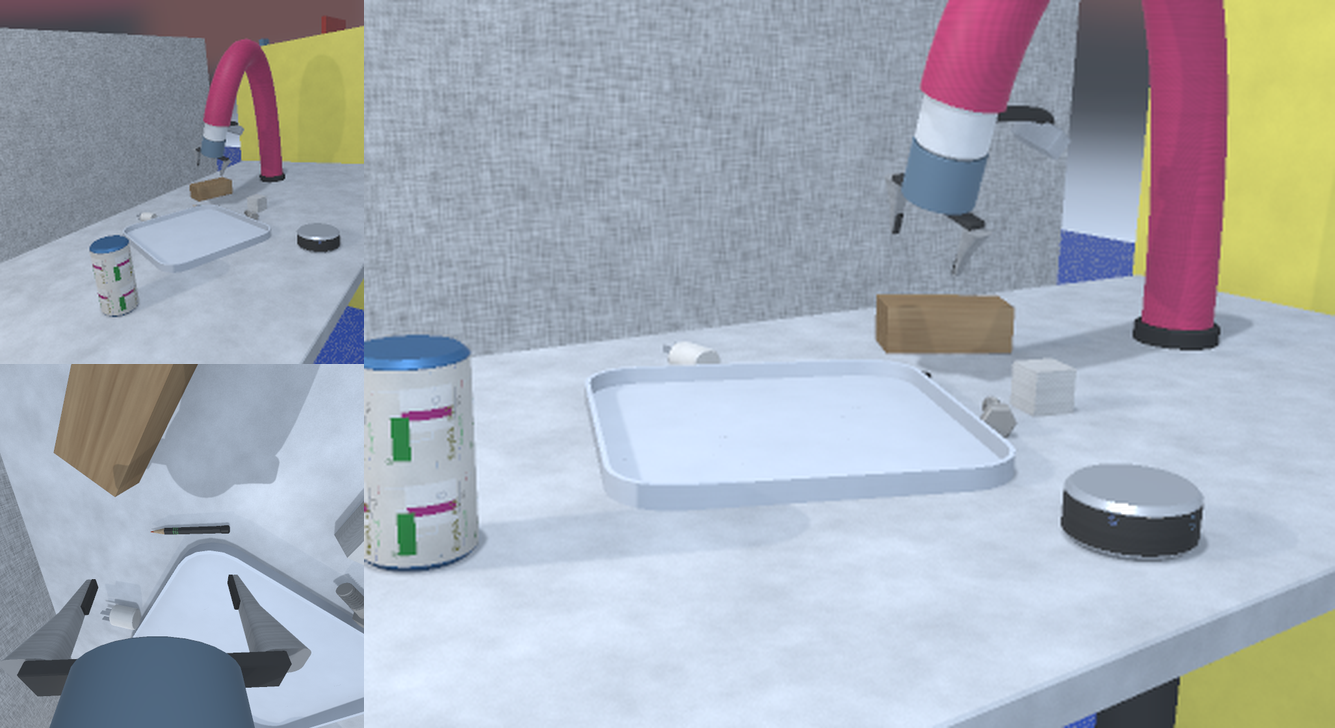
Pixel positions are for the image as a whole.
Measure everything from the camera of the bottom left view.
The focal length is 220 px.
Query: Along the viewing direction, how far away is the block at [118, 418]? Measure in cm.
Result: 15.9
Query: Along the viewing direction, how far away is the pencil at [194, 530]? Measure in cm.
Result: 23.2
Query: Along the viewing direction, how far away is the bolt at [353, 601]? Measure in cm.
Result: 20.7
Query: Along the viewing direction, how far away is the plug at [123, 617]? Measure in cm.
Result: 32.1
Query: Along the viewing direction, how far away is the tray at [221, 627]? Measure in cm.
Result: 30.1
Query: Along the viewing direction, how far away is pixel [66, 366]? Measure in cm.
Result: 19.6
